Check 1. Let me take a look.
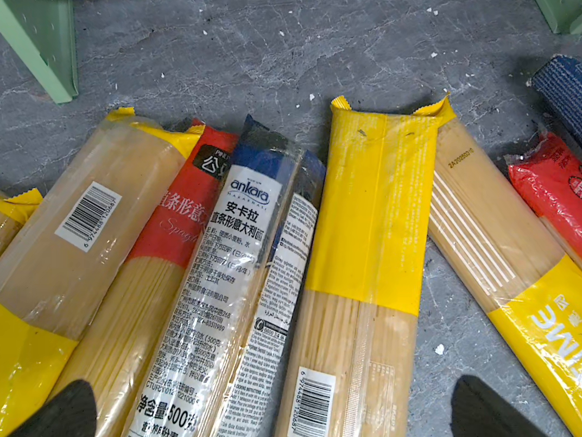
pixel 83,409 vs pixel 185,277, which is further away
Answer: pixel 185,277
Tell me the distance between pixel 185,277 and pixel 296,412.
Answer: 10.5 cm
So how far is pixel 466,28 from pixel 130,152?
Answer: 35.3 cm
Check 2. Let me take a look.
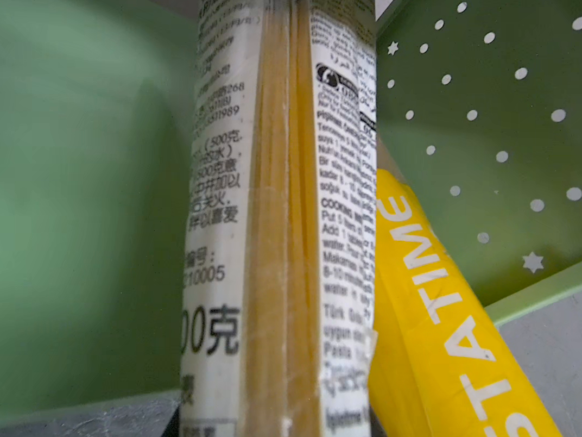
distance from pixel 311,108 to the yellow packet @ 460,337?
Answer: 10.2 cm
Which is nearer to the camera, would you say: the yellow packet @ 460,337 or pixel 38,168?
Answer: pixel 38,168
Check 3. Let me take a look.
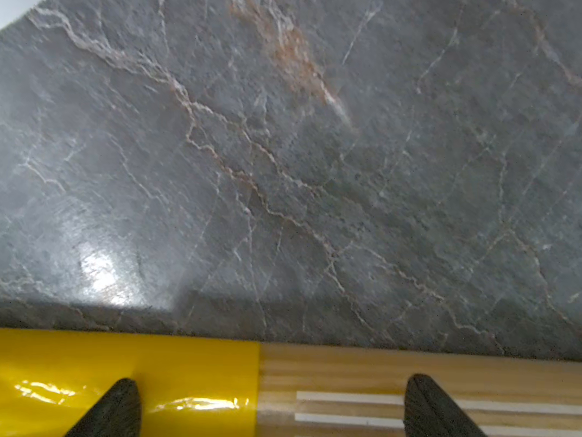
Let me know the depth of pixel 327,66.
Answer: 10.1 cm
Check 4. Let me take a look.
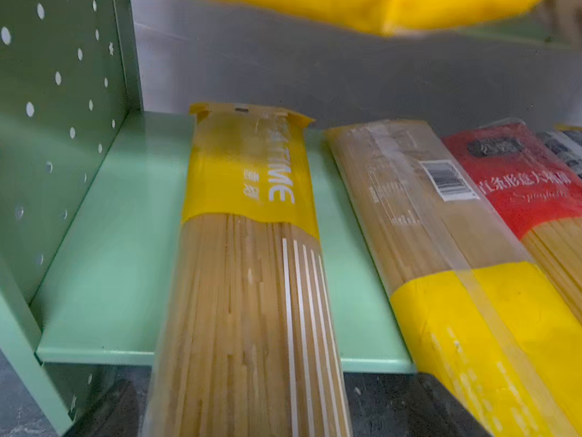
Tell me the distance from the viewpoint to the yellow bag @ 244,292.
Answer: 15.4 cm
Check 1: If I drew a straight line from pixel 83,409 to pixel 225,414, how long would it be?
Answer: 14.1 cm
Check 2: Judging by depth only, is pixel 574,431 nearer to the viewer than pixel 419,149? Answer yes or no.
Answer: no
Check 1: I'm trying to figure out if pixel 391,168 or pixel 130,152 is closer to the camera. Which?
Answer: pixel 130,152
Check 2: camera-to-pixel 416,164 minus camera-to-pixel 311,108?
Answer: 16.1 cm
